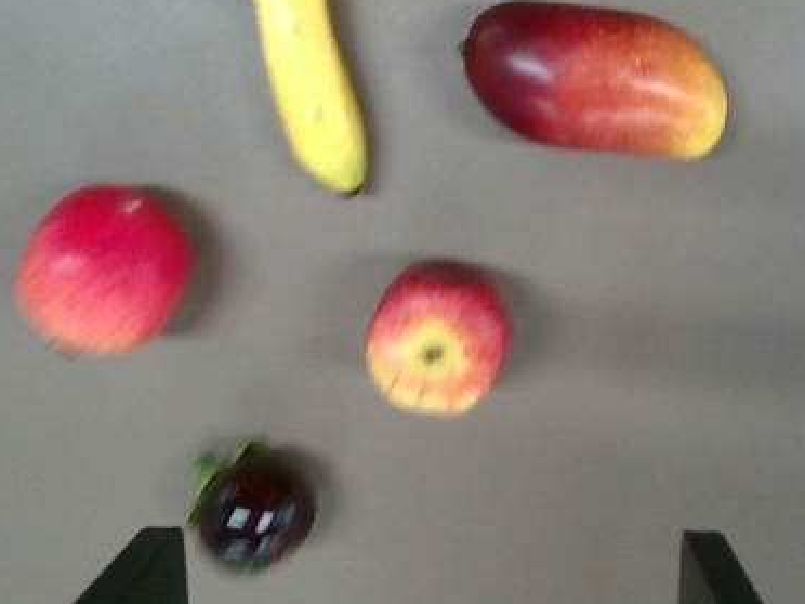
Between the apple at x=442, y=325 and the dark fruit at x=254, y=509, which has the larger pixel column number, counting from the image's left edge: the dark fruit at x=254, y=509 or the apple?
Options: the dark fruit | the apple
the apple
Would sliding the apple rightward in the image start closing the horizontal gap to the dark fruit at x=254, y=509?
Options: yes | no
no
